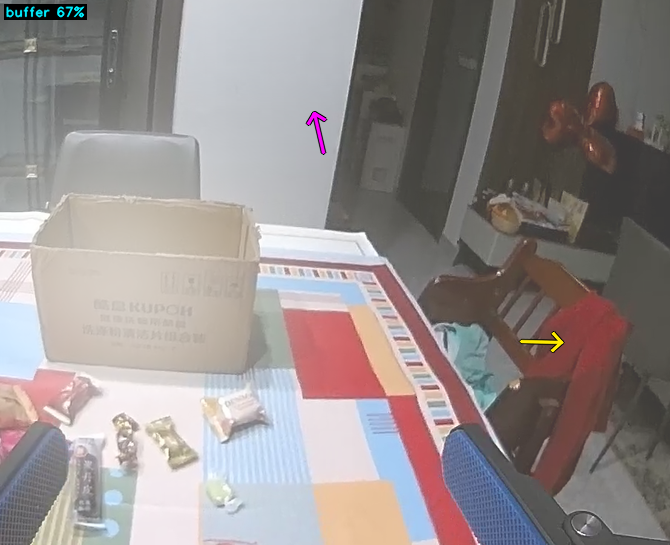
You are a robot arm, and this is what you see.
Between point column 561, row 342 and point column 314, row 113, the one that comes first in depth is point column 561, row 342.
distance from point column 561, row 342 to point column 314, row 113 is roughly 1133 millimetres
